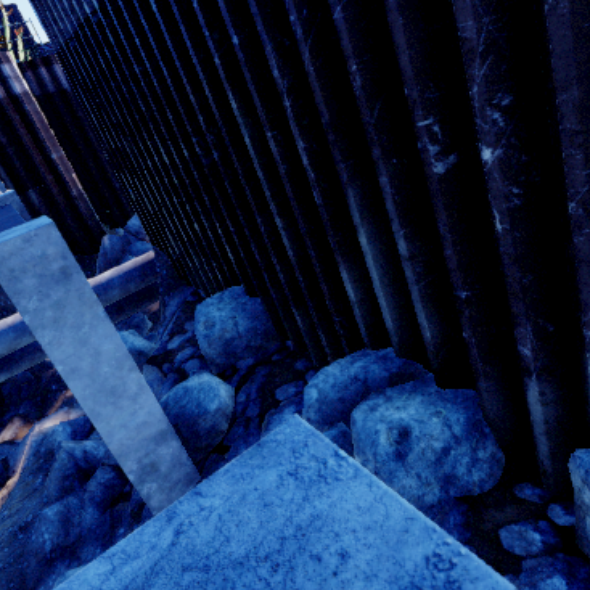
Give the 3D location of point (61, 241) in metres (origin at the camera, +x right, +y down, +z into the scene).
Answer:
(-2.07, -0.49, 5.00)

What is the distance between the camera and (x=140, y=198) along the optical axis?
34.8 feet

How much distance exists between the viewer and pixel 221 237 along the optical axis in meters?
7.73

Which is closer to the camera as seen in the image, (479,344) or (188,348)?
(479,344)

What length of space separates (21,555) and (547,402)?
23.9 ft

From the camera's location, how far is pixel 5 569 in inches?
295

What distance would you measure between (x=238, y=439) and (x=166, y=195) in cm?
446

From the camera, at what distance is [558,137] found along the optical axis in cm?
228

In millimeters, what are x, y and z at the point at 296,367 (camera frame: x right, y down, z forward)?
(57, 942, 6855)

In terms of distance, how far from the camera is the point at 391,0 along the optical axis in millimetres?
2702

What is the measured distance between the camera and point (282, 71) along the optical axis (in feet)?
13.2

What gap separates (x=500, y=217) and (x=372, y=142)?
1107mm

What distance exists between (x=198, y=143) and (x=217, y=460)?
12.3 feet

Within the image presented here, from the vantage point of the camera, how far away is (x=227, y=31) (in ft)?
15.2

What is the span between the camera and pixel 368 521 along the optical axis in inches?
34.0

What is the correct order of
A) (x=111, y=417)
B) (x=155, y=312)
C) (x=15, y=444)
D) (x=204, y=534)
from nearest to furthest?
(x=204, y=534) → (x=111, y=417) → (x=15, y=444) → (x=155, y=312)

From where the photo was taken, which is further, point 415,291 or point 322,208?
point 322,208

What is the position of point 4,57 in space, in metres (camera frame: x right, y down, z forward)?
(-8.73, -7.30, 16.86)

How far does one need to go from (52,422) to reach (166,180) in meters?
5.66

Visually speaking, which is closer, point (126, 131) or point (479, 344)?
point (479, 344)

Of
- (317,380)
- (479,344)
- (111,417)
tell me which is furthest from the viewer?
(111,417)

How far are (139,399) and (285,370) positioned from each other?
75.4 inches

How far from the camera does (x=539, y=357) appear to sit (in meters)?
3.13
